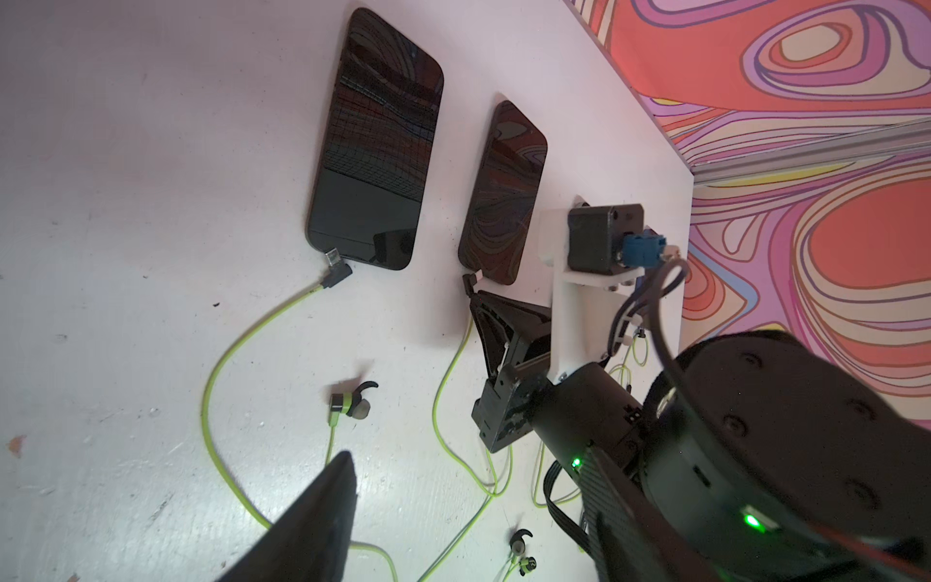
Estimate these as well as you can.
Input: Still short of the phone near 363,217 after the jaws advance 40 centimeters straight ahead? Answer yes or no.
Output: No.
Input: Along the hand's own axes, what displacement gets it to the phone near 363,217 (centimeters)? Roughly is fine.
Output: 7 left, 3 up, 15 forward
